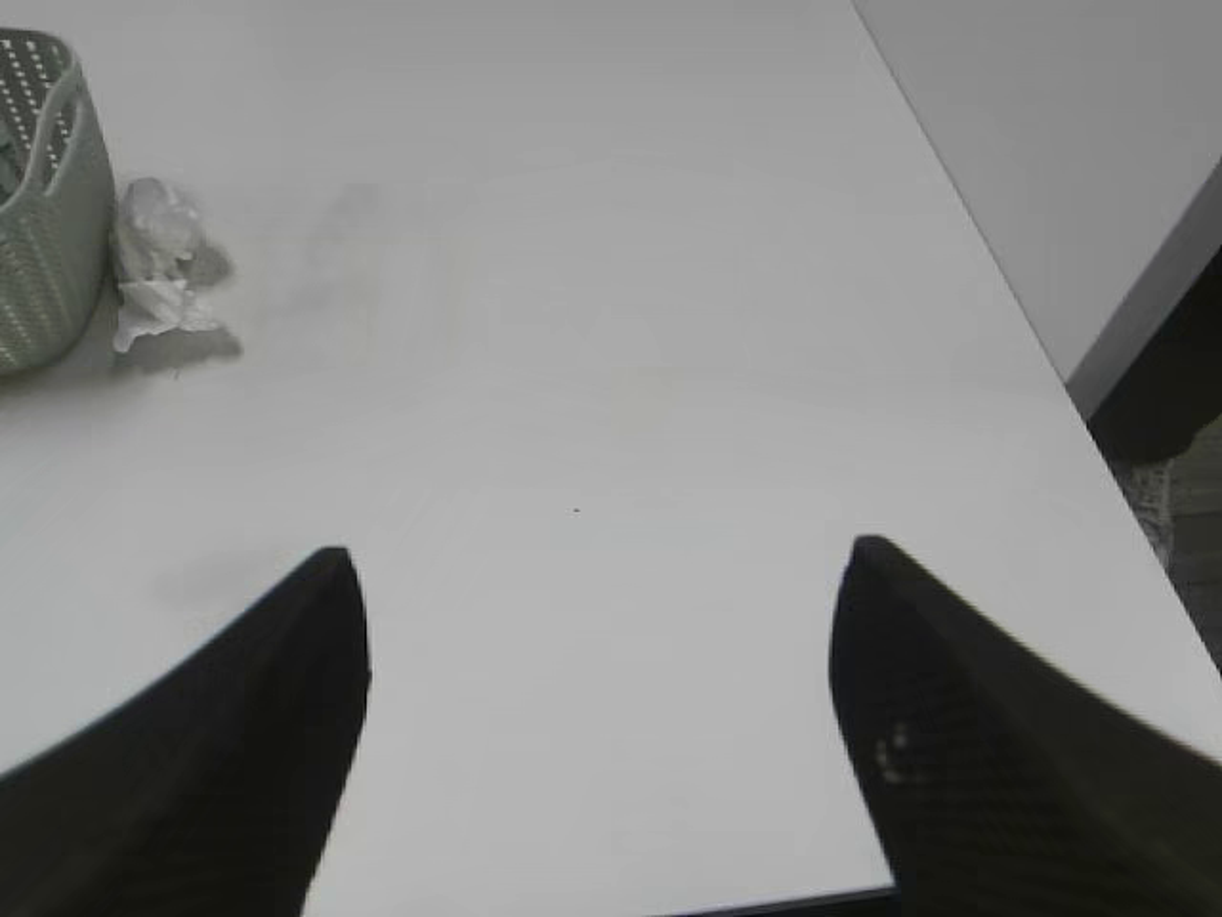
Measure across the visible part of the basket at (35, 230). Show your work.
Actual span ≈ 13.9 cm
Edges: (58, 39), (58, 358)
Apparent span = 358 - 39 = 319 px
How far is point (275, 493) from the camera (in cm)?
39.0
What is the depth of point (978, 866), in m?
0.085
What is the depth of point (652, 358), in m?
0.451
